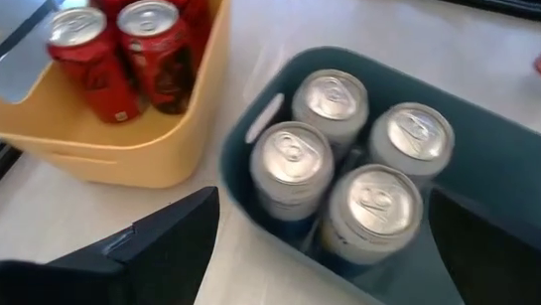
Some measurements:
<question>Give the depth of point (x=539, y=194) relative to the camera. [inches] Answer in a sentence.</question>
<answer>The distance between the lens and point (x=539, y=194) is 10.8 inches.</answer>
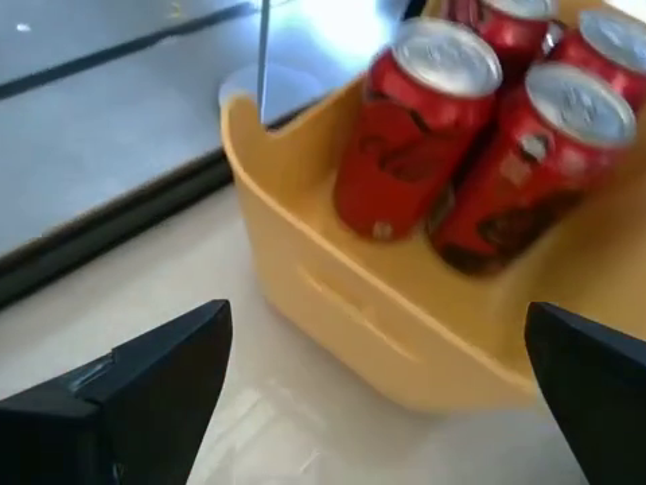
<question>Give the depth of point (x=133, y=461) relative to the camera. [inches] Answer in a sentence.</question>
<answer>The distance between the lens and point (x=133, y=461) is 2.6 inches.</answer>
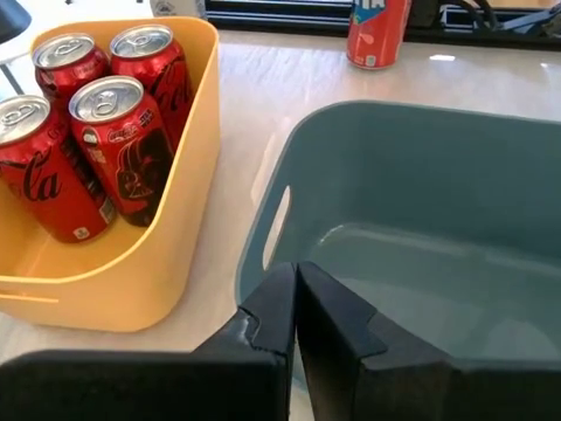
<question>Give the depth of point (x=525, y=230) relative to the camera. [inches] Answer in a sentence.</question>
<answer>The distance between the lens and point (x=525, y=230) is 11.7 inches.</answer>
